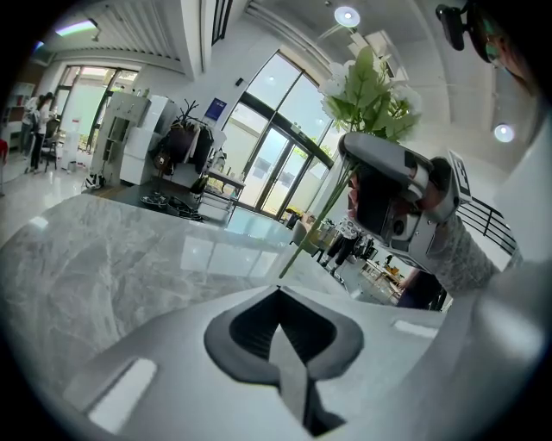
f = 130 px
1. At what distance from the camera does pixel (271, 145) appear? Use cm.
314.1cm.
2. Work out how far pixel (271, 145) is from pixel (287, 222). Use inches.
90.4in.
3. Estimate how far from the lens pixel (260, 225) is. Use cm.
305.2cm.
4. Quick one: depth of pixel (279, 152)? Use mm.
3308mm.
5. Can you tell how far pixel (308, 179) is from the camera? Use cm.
401.7cm.
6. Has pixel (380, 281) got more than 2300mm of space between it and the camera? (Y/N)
Y.
